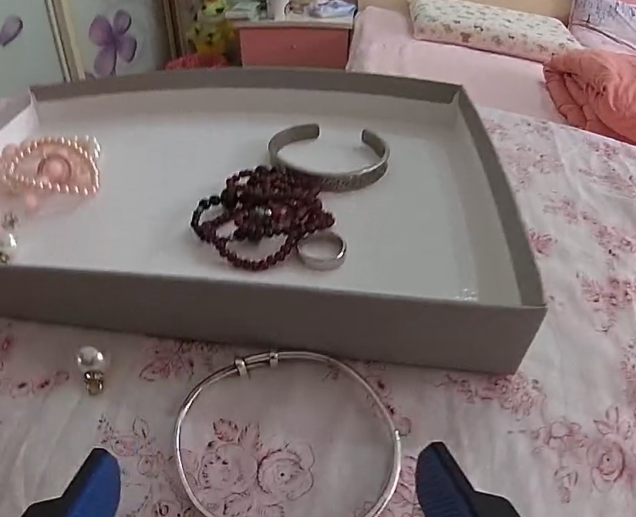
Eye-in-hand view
Is the point at (311, 28) less than 100 cm from the camera?
a) No
b) Yes
a)

Can you tell how far the point at (556, 137) is from the camera?
a) 10.6 cm
b) 32.7 cm
c) 18.6 cm
d) 6.0 cm
b)

Could you figure out which of the point at (179, 254) and the point at (537, 286) is farther away?
a) the point at (537, 286)
b) the point at (179, 254)
b)

Camera distance of the point at (62, 50)?
a) 132.5 cm
b) 68.6 cm
a)

Can you tell me whether the point at (318, 235) or the point at (180, 286) is closer to the camera?
a) the point at (180, 286)
b) the point at (318, 235)
a)

How far are the point at (62, 50) and the point at (556, 137) from each other?
a) 77.9 cm
b) 155.4 cm
b)

Between the point at (318, 235) and the point at (179, 254), what's the distance?
a) 3.8 cm
b) 10.2 cm
c) 2.3 cm
d) 6.2 cm
d)

